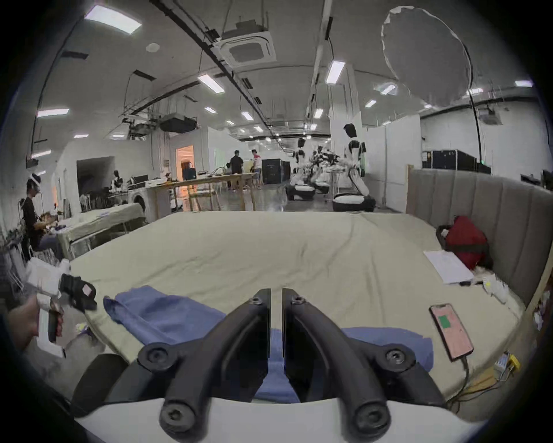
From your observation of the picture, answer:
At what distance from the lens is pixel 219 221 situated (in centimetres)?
101.3

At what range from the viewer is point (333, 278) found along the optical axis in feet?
1.371

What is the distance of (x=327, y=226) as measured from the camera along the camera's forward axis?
832mm

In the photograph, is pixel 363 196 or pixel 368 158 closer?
pixel 363 196

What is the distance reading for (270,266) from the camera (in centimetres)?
50.0

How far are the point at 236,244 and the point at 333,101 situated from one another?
6.382m

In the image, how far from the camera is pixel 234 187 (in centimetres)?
668.5

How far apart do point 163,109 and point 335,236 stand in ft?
28.908

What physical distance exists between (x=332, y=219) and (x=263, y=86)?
8023 millimetres

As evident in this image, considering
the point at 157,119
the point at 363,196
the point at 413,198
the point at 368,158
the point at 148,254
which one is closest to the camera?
the point at 148,254

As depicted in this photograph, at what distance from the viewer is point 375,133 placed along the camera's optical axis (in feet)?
9.303

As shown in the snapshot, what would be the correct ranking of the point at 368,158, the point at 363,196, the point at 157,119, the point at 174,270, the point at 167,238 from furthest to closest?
the point at 157,119 > the point at 368,158 > the point at 363,196 > the point at 167,238 > the point at 174,270

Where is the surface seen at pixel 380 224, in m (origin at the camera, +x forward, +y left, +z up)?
(0.801, -0.588, -0.017)

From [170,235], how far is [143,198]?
7.143 feet

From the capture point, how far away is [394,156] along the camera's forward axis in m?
2.383

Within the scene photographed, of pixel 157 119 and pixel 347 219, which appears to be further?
pixel 157 119

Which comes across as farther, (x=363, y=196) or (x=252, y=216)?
(x=363, y=196)

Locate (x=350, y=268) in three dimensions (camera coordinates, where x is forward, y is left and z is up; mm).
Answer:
(452, -226, -142)

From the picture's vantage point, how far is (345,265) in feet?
1.547

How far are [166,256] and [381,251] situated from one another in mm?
839

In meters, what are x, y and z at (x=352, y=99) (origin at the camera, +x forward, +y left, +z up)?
(4.441, -2.785, 4.437)

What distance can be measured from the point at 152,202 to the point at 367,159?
455.6 centimetres

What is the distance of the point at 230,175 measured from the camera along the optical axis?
1.890 metres
